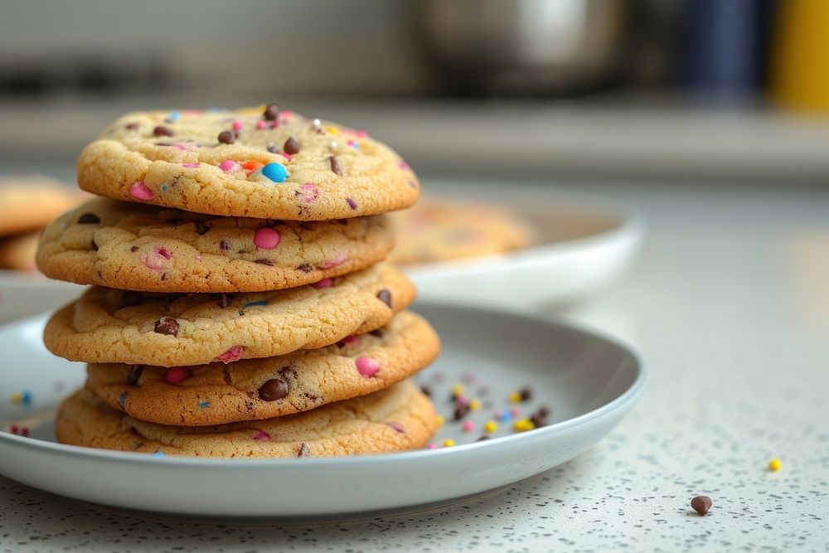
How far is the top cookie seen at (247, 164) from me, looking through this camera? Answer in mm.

Approx. 343 mm

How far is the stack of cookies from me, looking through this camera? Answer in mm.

Approx. 337 mm

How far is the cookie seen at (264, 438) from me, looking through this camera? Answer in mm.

Approx. 347 mm

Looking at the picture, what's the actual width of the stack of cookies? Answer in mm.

Approx. 93 mm

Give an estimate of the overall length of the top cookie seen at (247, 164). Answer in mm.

Approx. 75 mm

